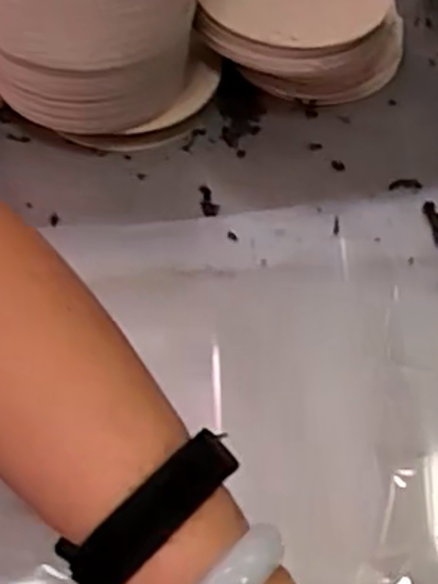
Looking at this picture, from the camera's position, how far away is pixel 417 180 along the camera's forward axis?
0.64 metres

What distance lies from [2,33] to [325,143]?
0.27m

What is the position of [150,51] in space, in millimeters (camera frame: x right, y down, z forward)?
(-46, -162, 546)

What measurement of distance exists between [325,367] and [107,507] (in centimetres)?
23.4

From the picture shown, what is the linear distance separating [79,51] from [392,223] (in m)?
0.25

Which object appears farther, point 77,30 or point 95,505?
point 77,30

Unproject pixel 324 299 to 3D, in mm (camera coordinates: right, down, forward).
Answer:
(70, 4, 557)

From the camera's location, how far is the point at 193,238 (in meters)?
0.59

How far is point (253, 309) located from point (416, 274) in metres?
0.12

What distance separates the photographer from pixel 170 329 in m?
0.54

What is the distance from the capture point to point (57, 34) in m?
0.53

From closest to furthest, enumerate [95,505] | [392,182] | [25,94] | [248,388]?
1. [95,505]
2. [248,388]
3. [25,94]
4. [392,182]

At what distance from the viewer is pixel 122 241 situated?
0.58 meters

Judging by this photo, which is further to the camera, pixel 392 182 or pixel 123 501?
pixel 392 182

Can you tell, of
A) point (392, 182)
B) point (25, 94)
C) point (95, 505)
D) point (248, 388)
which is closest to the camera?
point (95, 505)

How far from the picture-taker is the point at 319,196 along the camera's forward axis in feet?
2.03

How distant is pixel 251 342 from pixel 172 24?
21.8cm

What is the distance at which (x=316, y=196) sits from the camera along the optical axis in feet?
2.03

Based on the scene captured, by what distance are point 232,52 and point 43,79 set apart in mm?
144

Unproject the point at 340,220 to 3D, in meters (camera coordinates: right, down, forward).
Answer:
(0.088, -0.051, 0.596)

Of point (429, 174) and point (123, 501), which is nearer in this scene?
point (123, 501)

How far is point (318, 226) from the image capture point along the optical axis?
596 millimetres

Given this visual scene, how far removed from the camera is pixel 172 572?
31.8cm
